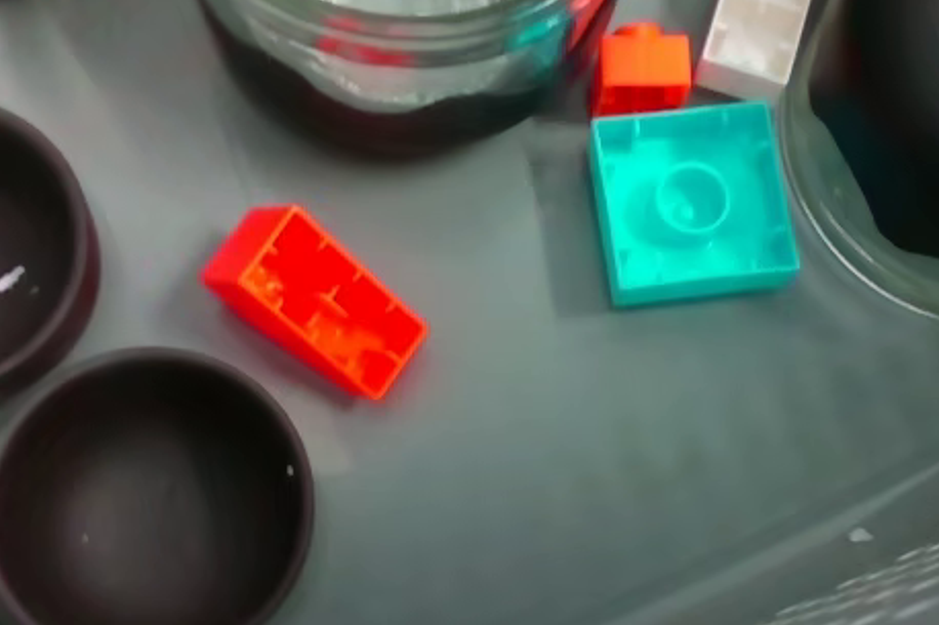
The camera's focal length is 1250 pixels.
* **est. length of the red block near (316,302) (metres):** 0.04
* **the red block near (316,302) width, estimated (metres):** 0.02
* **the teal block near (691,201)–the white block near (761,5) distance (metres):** 0.04
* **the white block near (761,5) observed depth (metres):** 0.22
